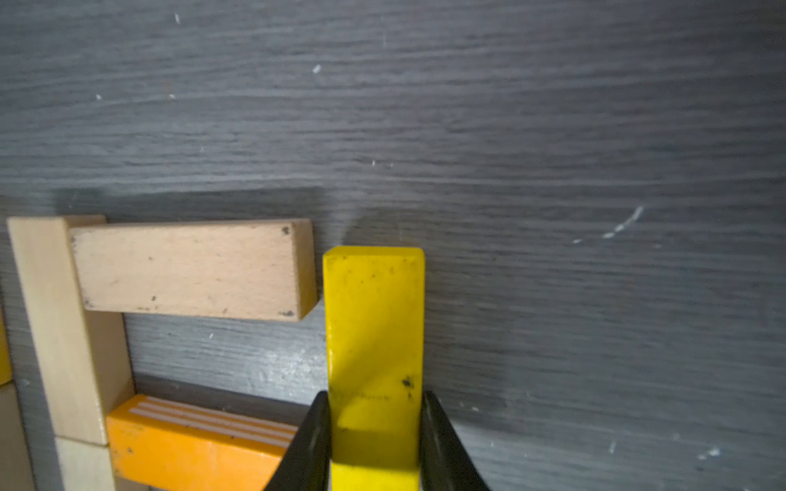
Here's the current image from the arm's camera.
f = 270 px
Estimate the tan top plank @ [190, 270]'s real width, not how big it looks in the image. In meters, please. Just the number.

0.030

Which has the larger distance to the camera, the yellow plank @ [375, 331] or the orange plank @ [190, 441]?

orange plank

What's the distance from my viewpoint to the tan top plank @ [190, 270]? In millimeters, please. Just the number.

92

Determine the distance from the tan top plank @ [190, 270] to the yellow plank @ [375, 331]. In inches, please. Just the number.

2.6

